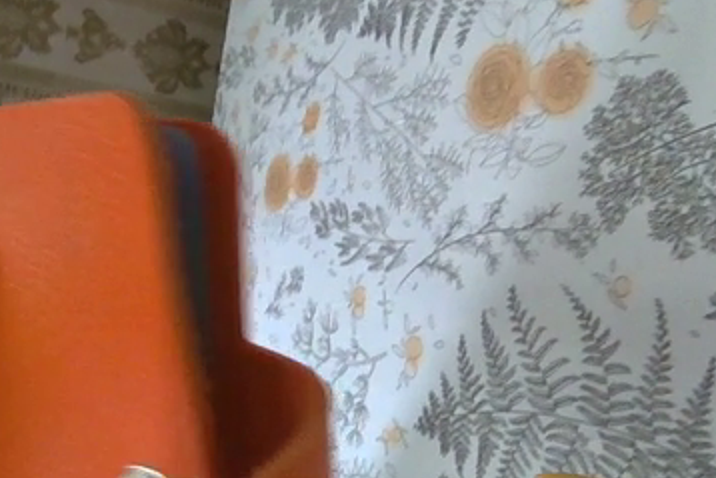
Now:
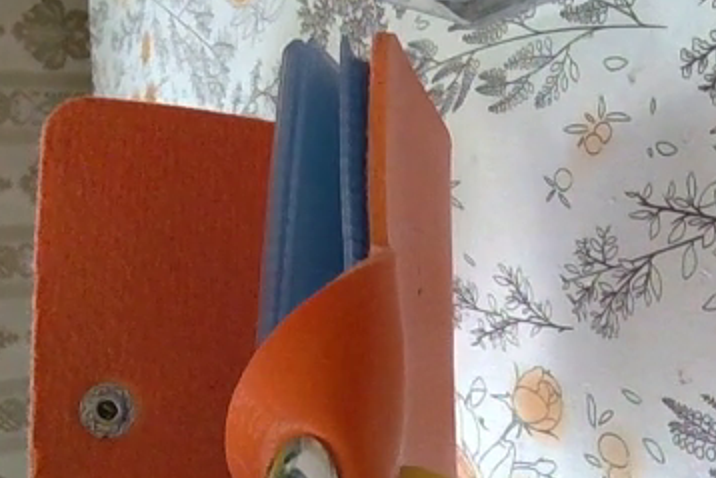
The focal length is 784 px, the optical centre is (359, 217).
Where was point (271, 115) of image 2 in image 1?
[510, 257]
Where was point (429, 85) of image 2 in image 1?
out of view
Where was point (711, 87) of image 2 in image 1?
out of view
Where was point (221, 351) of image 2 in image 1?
out of view
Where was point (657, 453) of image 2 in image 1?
out of view
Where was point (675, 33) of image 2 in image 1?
out of view
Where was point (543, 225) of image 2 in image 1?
out of view
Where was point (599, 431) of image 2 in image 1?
out of view
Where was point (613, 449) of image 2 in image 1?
out of view
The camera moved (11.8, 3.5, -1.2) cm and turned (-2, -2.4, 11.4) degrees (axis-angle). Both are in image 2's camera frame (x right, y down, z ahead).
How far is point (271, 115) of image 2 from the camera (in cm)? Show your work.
Same point in image 1: (510, 257)
Lens distortion: small
Without the rotation = (510, 257) rotated by (2, 2.4, -11.4) degrees = (546, 196)
Shift in x = 546 - 271 = 275 px
Pixels from centre = 546 - 359 = 187 px
Depth = (focal length * move right - pixels from centre * move ahead) / shift = (784 * 11.8 - 187 * (-1.2)) / 275 = (9251.2 - (-224.4)) / 275 = 9475.6 / 275 = 34.5 cm
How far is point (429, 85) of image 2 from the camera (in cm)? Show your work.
Same point in image 1: out of view, so can't triangulate
Depth ~ 23.6 cm
